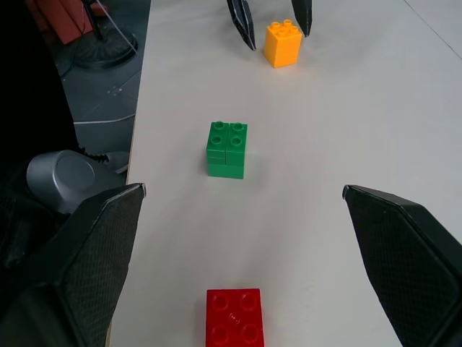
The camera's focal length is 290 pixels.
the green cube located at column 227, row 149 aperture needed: 3.0 cm
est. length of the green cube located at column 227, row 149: 4.6 cm
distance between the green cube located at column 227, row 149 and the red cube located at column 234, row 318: 11.9 cm
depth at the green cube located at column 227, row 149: 22.3 cm
